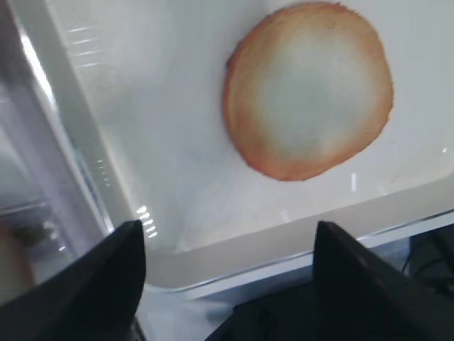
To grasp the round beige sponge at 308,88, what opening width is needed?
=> 3.9 inches
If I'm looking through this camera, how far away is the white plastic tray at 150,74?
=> 7.1 inches
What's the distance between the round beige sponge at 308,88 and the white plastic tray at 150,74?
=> 3.5 inches
